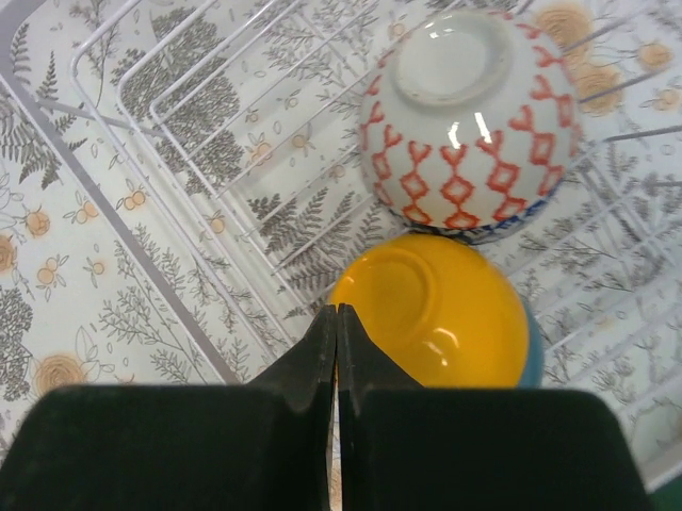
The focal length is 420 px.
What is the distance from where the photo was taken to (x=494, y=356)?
7.44 inches

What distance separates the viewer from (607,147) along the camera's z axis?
258 mm

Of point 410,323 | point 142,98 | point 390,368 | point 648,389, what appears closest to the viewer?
point 390,368

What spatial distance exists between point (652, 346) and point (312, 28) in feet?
0.98

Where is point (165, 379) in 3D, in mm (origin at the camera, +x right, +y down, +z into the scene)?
(-123, 84, 292)

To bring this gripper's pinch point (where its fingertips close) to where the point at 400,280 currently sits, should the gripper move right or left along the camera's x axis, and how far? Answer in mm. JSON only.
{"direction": "right", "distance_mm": 29}

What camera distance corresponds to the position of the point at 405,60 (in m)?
0.19

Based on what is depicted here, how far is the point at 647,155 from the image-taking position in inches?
10.05

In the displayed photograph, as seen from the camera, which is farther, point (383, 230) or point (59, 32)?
point (59, 32)

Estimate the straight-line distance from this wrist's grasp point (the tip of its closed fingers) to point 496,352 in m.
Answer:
0.09

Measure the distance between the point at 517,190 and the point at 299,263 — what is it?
144 millimetres

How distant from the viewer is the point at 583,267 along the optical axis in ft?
0.85

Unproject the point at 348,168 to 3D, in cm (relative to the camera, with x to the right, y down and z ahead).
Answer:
(0.5, -6.0, 27.6)

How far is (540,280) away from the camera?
263mm

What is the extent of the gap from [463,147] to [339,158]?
0.362 ft

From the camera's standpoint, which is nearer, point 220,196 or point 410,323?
point 410,323

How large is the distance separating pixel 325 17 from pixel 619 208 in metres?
0.23

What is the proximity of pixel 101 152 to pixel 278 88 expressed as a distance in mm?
135

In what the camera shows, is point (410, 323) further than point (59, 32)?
No

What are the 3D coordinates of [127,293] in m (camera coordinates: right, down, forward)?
(-0.151, 0.023, 0.294)

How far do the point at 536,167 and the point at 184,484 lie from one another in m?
0.20

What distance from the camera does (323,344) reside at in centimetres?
10.4

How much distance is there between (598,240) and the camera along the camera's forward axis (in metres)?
0.26

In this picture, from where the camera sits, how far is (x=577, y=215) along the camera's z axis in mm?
260

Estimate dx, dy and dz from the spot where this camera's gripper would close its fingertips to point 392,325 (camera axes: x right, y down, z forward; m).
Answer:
(0.024, 0.010, 0.038)

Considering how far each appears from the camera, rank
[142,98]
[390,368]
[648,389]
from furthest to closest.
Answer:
[142,98]
[648,389]
[390,368]

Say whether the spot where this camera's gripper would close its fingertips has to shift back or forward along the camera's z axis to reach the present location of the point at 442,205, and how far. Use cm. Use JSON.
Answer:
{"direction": "forward", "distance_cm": 5.4}
